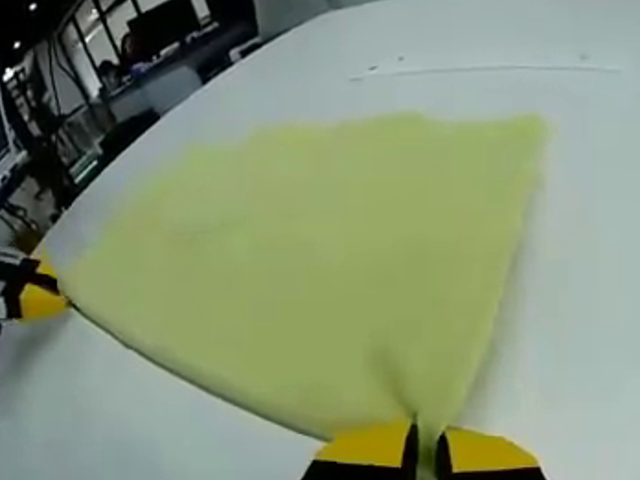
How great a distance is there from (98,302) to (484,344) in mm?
282

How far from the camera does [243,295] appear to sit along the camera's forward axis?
205 millimetres

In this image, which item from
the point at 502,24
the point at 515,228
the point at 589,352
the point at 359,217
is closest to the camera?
the point at 589,352

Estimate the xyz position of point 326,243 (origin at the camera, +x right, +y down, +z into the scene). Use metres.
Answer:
(0.003, 0.002, 0.207)

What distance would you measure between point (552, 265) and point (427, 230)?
63mm

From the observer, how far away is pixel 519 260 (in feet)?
0.50

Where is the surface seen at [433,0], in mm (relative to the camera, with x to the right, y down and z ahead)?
(208, -511, 684)

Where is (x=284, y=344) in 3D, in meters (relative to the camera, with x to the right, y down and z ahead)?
(-0.017, 0.046, 0.170)

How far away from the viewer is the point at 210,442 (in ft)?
0.49

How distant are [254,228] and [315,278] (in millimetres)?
72

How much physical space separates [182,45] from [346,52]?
2.54m

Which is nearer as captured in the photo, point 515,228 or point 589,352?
point 589,352

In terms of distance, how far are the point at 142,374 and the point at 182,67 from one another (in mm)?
2103

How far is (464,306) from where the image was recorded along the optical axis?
0.473ft

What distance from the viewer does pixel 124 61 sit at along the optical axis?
242.9cm

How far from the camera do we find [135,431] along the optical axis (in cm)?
17.2

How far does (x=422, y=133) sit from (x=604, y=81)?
0.17 metres

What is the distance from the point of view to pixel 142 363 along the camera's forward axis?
0.21 metres

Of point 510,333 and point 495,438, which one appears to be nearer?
point 495,438

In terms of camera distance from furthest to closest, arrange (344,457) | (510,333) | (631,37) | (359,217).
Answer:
(631,37) > (359,217) > (510,333) > (344,457)

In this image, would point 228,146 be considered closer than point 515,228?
No

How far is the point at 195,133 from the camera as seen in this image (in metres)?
0.50

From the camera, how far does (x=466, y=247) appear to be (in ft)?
0.55
